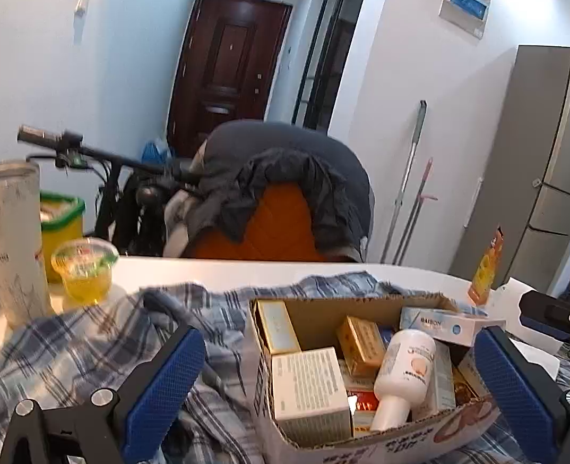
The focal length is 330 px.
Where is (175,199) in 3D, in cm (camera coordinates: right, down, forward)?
(-28.7, -8.3, 81.8)

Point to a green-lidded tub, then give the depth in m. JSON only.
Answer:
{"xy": [62, 220], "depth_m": 0.341}

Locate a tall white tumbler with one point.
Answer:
(11,242)

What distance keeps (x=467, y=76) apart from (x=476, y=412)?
1.817 meters

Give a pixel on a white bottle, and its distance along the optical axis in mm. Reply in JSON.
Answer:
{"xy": [402, 374], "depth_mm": 207}

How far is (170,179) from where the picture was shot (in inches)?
27.43

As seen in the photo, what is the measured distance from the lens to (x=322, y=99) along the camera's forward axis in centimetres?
234.4

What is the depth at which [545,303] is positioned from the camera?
0.157 metres

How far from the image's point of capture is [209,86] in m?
3.672

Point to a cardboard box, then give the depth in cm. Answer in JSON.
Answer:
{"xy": [367, 441], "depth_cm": 16.1}

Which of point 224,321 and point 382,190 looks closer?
point 224,321

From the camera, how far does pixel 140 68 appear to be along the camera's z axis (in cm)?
197.2

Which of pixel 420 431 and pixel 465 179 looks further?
pixel 465 179

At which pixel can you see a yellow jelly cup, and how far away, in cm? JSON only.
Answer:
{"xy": [84, 271], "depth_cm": 31.7}

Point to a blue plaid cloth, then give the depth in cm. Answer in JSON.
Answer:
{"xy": [75, 353], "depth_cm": 24.2}

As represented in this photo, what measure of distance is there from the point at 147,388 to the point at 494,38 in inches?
83.63

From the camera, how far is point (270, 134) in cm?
74.9

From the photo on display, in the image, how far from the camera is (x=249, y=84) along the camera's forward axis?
3.755m

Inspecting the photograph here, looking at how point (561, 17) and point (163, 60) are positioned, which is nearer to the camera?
point (561, 17)

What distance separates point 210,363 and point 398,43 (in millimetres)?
1607

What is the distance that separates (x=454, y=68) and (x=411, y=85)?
0.991 ft

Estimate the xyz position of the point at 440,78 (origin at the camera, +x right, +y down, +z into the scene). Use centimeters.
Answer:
(78.9, -81.9, 144.4)

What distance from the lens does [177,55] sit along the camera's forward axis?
10.952ft
